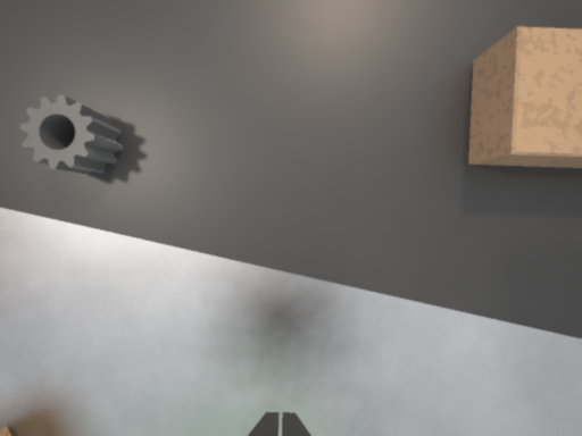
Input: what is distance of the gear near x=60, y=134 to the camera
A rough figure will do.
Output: About 13 centimetres.
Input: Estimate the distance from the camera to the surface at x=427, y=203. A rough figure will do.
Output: About 14 centimetres.
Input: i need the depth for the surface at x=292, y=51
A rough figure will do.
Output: About 14 centimetres.
